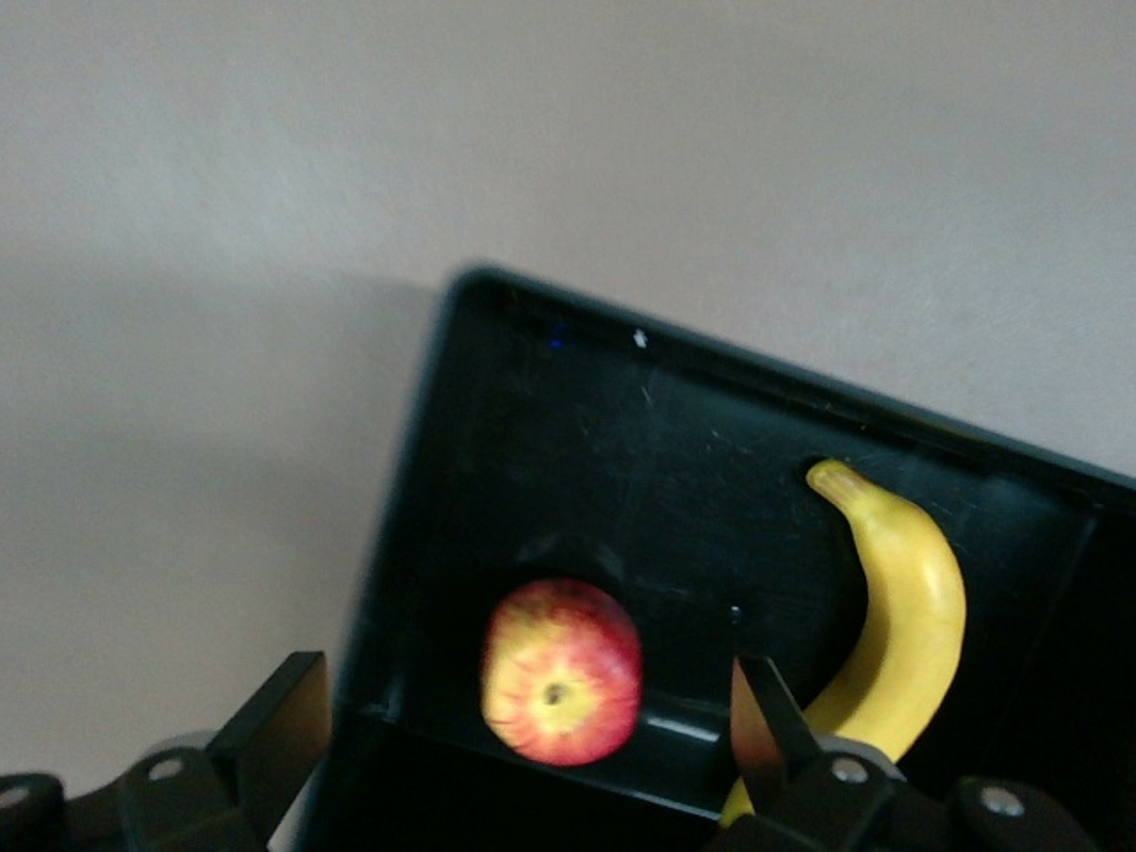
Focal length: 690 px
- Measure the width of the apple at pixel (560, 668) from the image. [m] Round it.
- 0.06 m
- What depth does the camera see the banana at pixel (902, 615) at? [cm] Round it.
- 29 cm
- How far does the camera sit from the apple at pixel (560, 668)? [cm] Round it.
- 27 cm
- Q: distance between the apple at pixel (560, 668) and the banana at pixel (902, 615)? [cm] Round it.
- 15 cm
